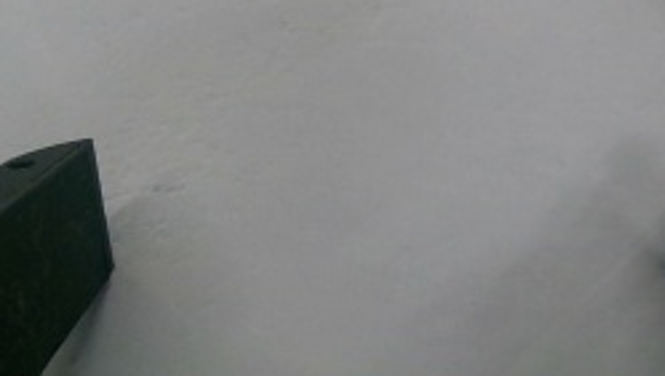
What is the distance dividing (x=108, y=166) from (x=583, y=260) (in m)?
0.09

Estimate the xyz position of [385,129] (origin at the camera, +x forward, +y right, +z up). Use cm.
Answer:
(10.9, 1.0, 1.1)

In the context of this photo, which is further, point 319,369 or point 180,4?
point 180,4

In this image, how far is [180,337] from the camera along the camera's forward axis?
3.72 inches

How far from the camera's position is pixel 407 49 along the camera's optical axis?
0.12 meters

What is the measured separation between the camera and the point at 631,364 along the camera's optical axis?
9.2cm

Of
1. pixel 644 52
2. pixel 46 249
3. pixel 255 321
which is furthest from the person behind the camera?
pixel 644 52

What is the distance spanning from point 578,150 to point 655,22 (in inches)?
1.48

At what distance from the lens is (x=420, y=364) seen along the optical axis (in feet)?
0.30

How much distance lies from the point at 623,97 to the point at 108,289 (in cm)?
10.2

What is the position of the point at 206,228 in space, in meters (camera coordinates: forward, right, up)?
(0.102, -0.022, -0.007)

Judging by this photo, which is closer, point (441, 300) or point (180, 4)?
point (441, 300)

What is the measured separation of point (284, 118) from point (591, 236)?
0.06 m

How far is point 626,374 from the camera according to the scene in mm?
92

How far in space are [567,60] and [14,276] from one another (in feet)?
0.34

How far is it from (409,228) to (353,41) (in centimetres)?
4.1

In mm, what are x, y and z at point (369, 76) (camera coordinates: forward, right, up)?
(114, 7, 22)

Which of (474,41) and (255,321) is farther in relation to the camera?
(474,41)

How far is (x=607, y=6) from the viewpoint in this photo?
12.1cm

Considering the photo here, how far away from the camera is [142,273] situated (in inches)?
3.89

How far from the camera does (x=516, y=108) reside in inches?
4.38

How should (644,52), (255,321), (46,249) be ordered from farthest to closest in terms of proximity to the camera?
1. (644,52)
2. (255,321)
3. (46,249)

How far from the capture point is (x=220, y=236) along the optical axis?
0.10 meters
